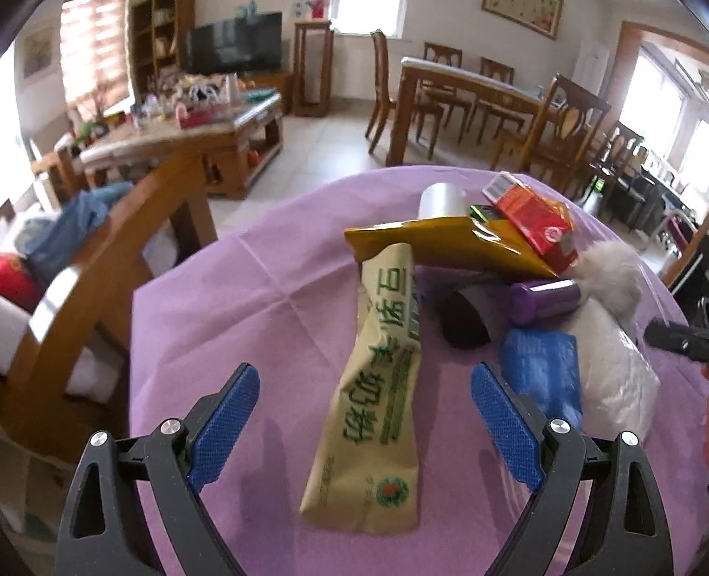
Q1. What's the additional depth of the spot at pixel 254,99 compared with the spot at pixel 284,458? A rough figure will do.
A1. 1.4 m

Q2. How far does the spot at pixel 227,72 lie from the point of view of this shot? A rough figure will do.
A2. 2.4 m

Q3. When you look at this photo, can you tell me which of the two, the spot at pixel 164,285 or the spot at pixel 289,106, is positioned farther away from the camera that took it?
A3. the spot at pixel 289,106

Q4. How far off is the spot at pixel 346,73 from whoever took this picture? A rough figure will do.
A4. 2.6 m

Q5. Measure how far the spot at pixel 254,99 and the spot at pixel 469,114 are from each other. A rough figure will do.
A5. 2.3 m

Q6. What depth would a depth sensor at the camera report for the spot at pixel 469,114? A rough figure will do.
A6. 2.6 m

